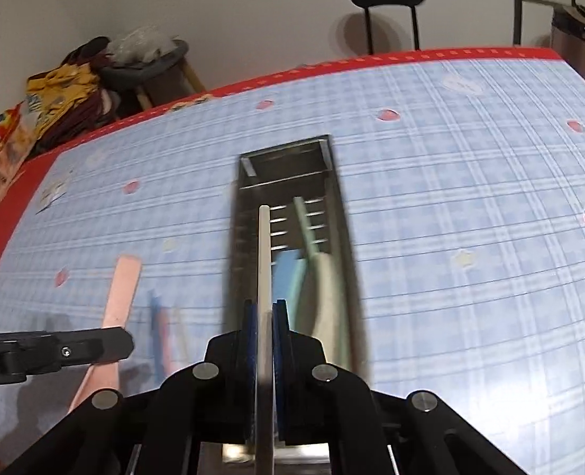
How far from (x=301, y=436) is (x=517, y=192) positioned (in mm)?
302

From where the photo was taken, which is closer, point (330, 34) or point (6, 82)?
point (6, 82)

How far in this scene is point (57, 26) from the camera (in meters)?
0.82

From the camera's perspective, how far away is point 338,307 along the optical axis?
22.7 centimetres

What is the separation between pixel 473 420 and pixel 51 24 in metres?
1.53

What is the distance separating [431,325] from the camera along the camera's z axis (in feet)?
0.72

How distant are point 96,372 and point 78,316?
7.93 inches

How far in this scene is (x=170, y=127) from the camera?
482 mm

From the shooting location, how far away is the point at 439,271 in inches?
9.52

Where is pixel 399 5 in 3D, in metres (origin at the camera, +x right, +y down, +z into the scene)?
(0.354, -0.712, 0.783)

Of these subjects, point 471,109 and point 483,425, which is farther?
point 471,109

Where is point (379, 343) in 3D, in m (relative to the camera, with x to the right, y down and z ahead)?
(0.064, 0.077, 0.223)

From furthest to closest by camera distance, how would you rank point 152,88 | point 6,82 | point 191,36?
point 152,88
point 191,36
point 6,82

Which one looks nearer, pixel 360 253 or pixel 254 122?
pixel 360 253

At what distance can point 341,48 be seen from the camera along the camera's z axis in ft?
3.61

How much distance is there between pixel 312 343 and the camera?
99 millimetres

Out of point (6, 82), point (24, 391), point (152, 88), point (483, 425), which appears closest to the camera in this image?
point (483, 425)

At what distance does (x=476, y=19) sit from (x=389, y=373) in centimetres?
137.0

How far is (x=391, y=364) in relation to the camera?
211 millimetres

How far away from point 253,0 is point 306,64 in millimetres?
336

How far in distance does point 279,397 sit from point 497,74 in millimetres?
518

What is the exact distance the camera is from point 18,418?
23.0cm

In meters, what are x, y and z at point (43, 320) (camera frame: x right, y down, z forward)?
(-0.305, 0.108, 0.308)
